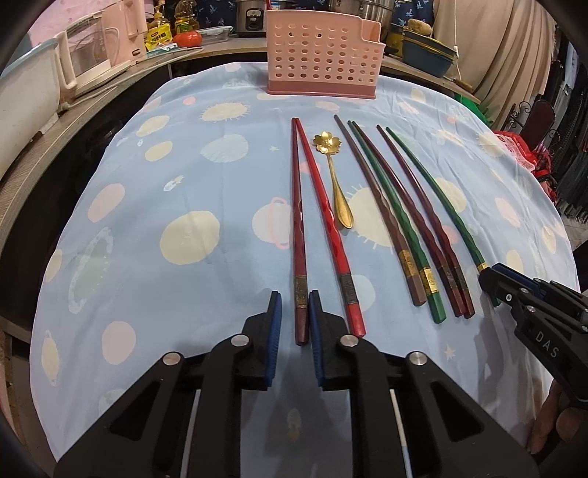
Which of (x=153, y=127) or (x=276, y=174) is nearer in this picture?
(x=276, y=174)

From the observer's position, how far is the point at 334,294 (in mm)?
132

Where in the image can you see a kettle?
(92,55)

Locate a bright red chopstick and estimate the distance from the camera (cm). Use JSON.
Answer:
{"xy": [327, 221], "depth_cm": 16.1}

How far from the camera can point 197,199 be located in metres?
0.17

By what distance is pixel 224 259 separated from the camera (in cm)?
14.1

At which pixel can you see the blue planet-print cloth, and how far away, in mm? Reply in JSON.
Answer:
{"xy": [165, 184], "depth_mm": 176}

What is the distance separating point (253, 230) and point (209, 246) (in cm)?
3.2

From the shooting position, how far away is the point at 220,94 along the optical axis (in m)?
0.30

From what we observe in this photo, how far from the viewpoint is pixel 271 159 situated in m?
0.20

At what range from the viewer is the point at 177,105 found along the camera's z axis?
274 millimetres

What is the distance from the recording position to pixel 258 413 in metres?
0.09

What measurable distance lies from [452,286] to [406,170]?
127 mm

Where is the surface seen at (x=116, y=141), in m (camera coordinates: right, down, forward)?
(-0.262, -0.144, 0.232)

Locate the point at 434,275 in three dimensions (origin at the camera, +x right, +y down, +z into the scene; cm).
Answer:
(10.3, 2.7, 14.2)

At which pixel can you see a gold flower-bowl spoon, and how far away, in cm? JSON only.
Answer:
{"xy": [334, 177], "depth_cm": 19.1}

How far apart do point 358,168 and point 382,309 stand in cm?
13.1

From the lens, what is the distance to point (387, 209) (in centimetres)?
16.9

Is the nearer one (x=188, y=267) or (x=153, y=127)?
(x=188, y=267)

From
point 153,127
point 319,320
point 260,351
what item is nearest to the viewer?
point 260,351

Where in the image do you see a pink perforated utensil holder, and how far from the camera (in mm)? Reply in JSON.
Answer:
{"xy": [323, 55], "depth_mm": 255}

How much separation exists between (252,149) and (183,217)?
0.321ft
